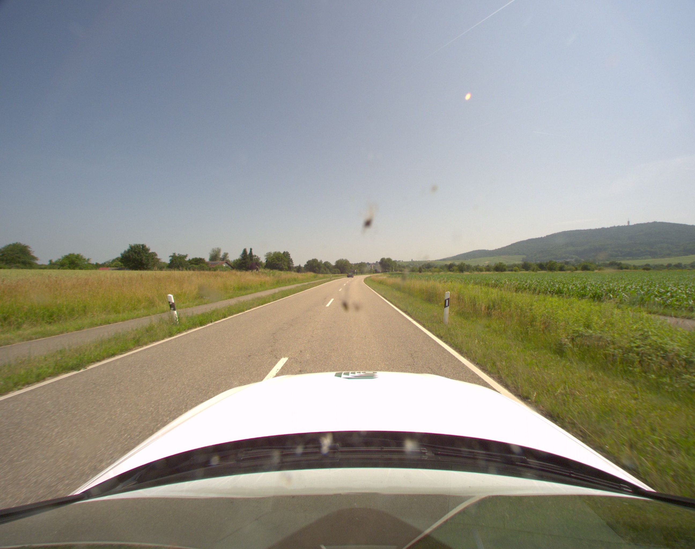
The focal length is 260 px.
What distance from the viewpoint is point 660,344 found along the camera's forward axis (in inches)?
152

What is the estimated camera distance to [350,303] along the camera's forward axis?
13.9m

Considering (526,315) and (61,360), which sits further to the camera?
(526,315)

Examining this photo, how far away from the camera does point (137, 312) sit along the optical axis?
11458 millimetres

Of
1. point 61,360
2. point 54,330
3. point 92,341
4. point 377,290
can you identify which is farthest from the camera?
point 377,290

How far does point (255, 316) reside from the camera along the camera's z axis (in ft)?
31.7

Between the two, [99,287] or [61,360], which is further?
[99,287]

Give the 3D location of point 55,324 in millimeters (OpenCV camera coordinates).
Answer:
(-9741, 1674, 8543)

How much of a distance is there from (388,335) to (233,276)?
2606 centimetres

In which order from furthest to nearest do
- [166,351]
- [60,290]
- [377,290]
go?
[377,290], [60,290], [166,351]

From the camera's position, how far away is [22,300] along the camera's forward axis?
856 centimetres

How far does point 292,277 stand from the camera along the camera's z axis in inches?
1741

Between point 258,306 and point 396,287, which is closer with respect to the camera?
point 258,306

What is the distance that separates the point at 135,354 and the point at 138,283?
12185 millimetres

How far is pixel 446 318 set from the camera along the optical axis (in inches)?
299

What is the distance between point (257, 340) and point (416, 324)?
4.42 m

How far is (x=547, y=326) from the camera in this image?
6.45 m

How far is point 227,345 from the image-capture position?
5630 millimetres

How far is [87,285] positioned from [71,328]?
4.43 metres

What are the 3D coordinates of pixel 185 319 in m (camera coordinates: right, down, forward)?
(-4.96, 1.36, 7.74)

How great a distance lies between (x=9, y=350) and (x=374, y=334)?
879 centimetres

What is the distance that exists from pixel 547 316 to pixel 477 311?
2.11 m

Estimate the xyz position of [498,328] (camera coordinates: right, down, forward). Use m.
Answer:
(4.06, 1.52, 7.26)
